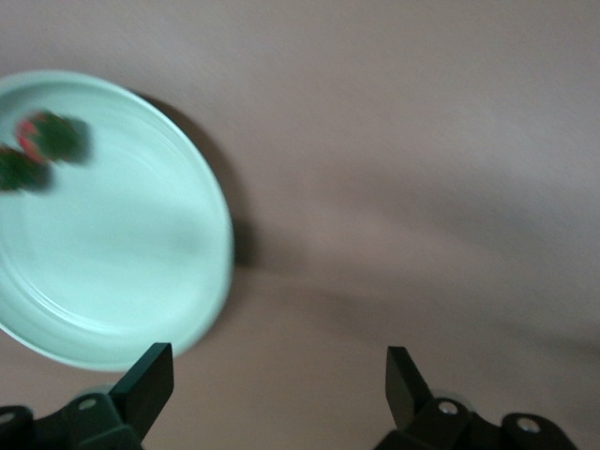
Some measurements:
- In this photo, does the round pale mint-green plate seen at <202, 273> lie less than 10 cm from the point the shot was taken from?
- No.
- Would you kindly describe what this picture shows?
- A slightly blurry view from above shows a pale mint-green plate holding two small red and green items that look like strawberries, on a plain greyish-brown surface, with two black gripper fingers along the bottom edge.
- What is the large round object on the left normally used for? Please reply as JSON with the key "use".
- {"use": "holding or serving food"}
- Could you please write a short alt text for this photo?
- Two small red and green items sit on a pale mint dish, with black gripper fingers at the bottom of the view.
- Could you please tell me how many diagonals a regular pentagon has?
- A regular pentagon has five diagonals.
